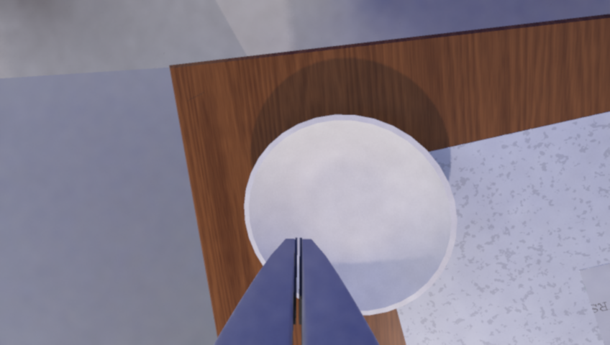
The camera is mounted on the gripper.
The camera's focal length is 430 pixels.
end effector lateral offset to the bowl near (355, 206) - 3.5 cm right
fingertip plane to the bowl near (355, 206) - 9.8 cm
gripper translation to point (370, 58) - 4.1 cm right, then 5.6 cm up, then 11.2 cm forward
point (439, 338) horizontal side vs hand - Right
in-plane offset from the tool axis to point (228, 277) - 5.2 cm left, then 10.0 cm down
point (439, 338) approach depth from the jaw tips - 7.5 cm
